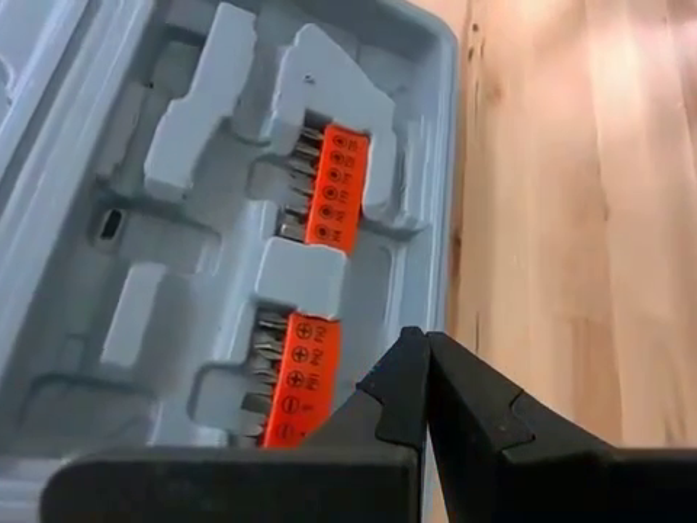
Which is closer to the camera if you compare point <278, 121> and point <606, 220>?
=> Point <278, 121>, I think.
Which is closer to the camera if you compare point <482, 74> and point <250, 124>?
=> Point <250, 124>, I think.
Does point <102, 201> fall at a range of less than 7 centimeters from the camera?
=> No
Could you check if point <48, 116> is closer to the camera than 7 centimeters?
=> No
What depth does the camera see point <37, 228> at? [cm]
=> Maybe 12.3 centimeters.
